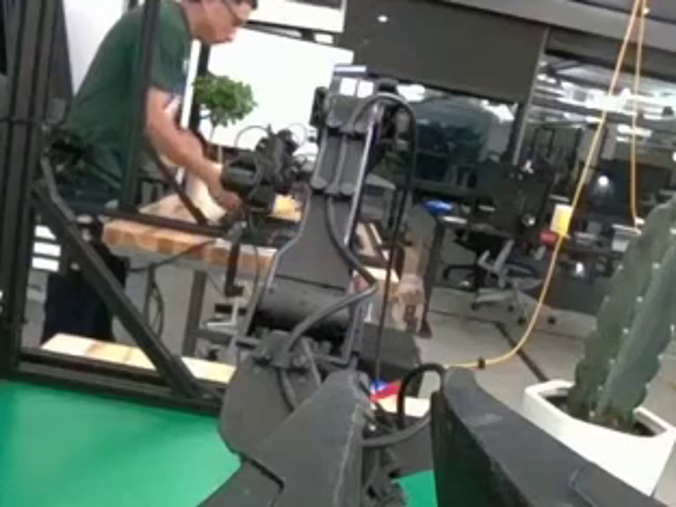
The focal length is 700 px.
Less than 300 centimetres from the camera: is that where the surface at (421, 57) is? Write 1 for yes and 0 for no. 0
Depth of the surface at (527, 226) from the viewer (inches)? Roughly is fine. about 144 inches
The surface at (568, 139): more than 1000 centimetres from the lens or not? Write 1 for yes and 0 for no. 0
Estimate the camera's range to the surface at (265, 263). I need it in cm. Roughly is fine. about 168 centimetres
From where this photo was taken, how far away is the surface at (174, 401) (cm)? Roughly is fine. about 80 centimetres
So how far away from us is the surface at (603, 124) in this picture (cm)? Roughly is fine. about 428 centimetres
